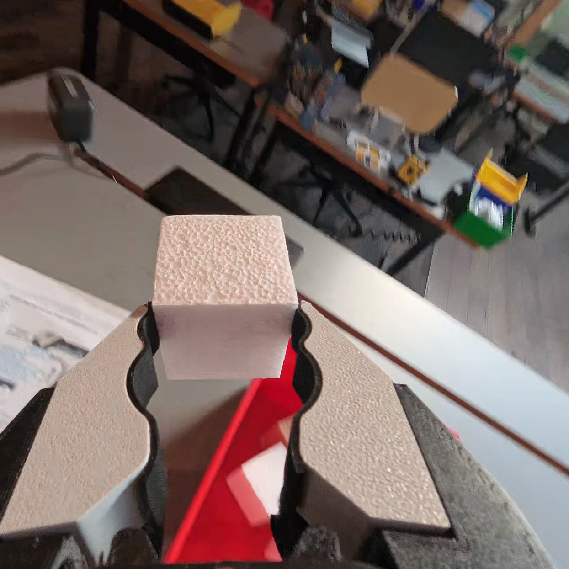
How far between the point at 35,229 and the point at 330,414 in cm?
46.8

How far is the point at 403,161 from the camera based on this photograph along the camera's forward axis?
6.509 ft

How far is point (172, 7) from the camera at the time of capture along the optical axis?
168.5 centimetres

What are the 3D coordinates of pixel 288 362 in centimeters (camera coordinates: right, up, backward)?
(0.1, -8.3, -37.1)

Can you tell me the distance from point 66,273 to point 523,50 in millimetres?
6124

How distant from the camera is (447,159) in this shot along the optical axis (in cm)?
227.7

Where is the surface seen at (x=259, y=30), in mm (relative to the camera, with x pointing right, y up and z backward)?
(-155, 1233, -2052)

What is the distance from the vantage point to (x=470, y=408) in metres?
0.57

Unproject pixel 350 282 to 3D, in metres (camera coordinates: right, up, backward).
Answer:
(0.100, -0.007, -0.626)

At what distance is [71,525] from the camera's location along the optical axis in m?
0.05

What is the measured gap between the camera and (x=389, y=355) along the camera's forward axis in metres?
0.56

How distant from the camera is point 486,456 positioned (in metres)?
0.52

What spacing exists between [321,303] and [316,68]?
4.531 ft

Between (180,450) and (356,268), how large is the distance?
1.417ft

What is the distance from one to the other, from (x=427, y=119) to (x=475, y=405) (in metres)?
1.50

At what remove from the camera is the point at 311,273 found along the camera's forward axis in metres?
0.60

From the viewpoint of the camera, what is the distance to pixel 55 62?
8.053 ft
